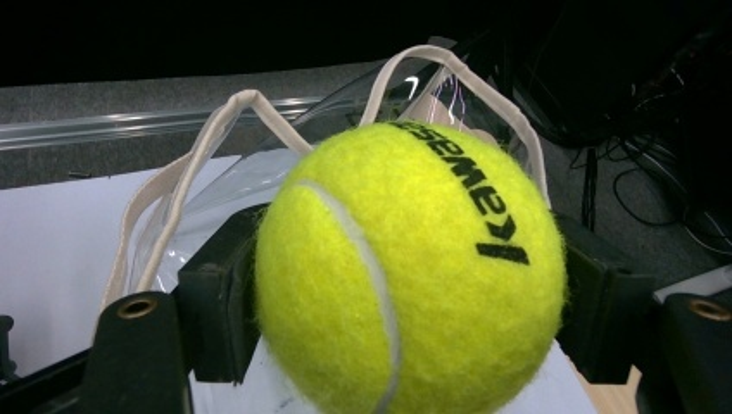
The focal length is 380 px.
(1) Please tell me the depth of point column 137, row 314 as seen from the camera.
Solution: 63 mm
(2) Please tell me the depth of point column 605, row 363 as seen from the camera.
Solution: 73 mm
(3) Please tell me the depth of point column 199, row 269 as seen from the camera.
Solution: 69 mm
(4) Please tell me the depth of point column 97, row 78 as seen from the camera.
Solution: 1150 mm
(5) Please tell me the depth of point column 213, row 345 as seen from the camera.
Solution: 70 mm
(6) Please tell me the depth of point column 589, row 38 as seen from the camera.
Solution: 1248 mm
